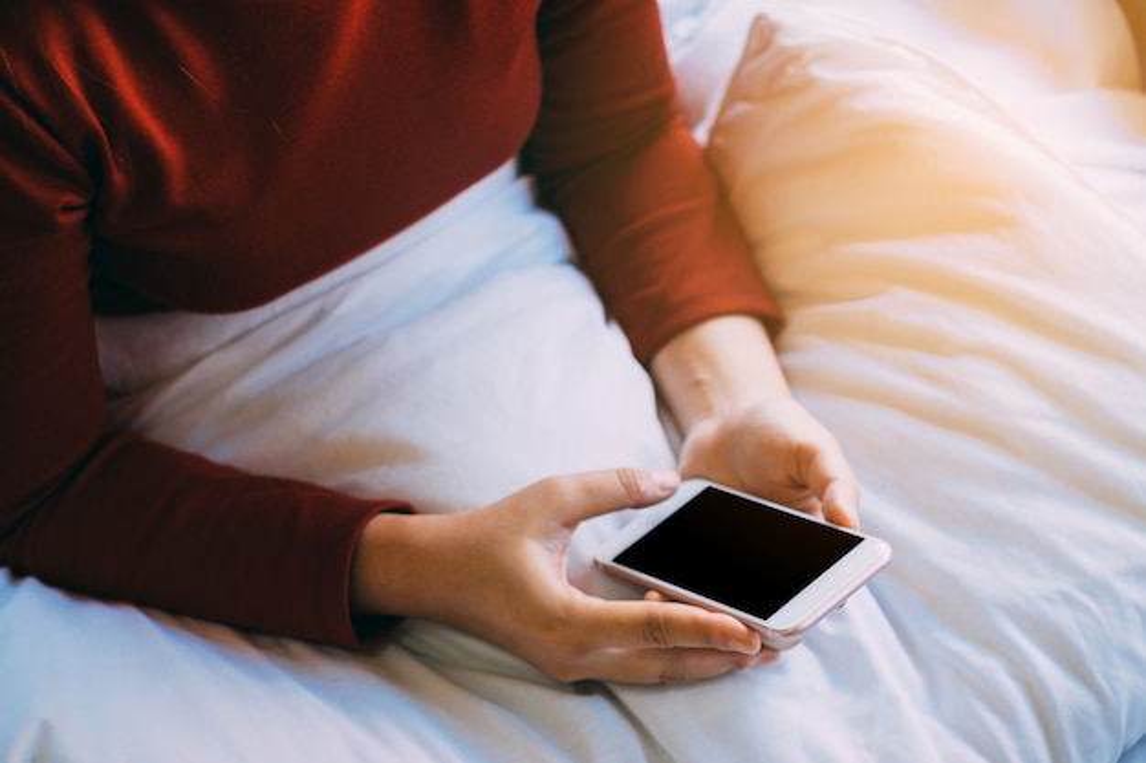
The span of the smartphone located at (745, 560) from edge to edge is 54 millimetres.
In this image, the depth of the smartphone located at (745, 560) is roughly 843 millimetres.
